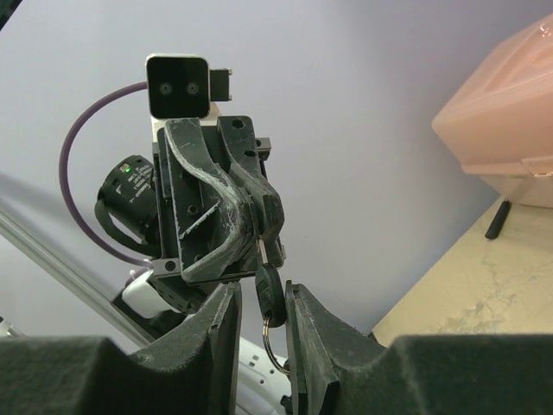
[INFO] the spot at (63, 245) depth estimate: 0.753 meters.
[INFO] the spot at (63, 245) / the spot at (514, 295) distance: 0.801 meters.
[INFO] more remote of the spot at (530, 46) and the spot at (174, 66): The spot at (530, 46).
